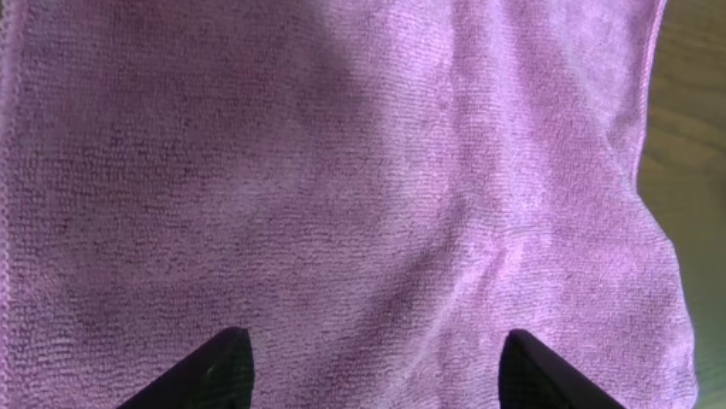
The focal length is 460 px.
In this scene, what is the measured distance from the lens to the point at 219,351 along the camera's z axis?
0.081 metres

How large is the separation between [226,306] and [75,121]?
0.072 metres

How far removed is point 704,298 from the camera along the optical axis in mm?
298

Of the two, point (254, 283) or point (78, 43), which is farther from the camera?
point (254, 283)

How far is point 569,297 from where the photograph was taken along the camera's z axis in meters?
0.232

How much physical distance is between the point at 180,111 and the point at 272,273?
6.2 centimetres

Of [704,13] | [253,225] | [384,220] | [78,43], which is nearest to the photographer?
[78,43]

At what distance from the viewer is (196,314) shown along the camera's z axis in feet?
0.497

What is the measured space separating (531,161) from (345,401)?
5.27 inches

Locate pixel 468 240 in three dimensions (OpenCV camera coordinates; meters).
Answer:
(0.045, 0.015, 0.197)

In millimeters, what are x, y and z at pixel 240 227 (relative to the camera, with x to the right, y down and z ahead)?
(-41, 8, 157)

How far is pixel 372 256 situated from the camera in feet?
0.593

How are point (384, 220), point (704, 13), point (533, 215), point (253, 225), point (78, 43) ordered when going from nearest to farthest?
point (78, 43) → point (253, 225) → point (384, 220) → point (533, 215) → point (704, 13)

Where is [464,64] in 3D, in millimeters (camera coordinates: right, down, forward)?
(43, -60, 194)

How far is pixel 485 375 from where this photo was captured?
20.7 cm

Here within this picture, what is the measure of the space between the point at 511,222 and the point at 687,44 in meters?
0.187

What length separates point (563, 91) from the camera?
0.214 metres

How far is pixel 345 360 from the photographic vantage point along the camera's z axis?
174mm

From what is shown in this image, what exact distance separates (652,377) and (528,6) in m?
0.200

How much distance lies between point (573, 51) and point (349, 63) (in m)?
0.121

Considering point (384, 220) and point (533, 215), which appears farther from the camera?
point (533, 215)

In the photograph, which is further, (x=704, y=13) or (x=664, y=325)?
(x=704, y=13)

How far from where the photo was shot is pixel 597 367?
0.235 m
